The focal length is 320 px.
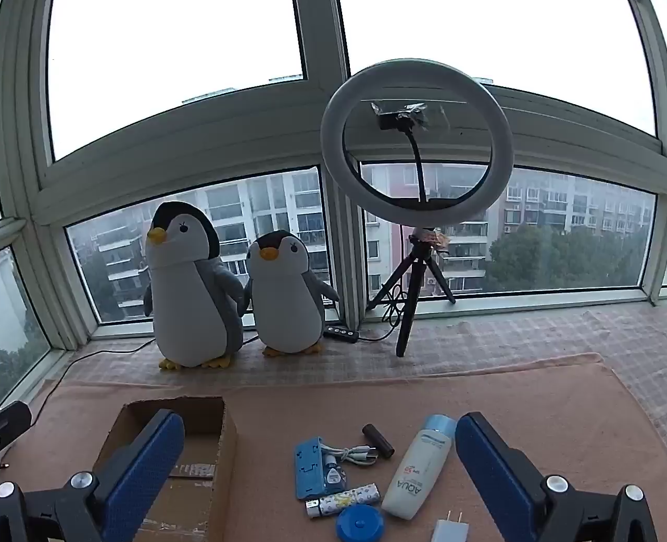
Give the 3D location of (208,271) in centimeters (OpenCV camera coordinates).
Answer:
(-21.2, -0.4, 52.1)

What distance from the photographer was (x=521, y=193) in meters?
0.575

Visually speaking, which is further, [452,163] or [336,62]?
[452,163]

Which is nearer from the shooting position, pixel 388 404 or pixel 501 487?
pixel 501 487

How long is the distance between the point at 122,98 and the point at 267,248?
451 millimetres

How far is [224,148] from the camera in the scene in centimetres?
48.7

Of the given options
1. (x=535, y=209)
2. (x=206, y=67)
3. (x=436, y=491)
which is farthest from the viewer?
(x=535, y=209)

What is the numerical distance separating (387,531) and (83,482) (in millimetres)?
312

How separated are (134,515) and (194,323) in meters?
0.497

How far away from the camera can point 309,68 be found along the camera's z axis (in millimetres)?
447

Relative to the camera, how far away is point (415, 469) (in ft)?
0.958

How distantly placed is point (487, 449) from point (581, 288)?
816mm

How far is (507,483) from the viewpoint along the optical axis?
6.4cm

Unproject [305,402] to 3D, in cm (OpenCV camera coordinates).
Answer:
(-4.0, 19.1, 44.2)

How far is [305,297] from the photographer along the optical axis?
0.529m

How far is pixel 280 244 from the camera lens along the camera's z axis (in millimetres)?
507

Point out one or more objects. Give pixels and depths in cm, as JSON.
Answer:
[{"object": "bottle", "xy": [416, 471], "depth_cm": 28.9}]

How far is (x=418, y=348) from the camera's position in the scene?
21.42 inches
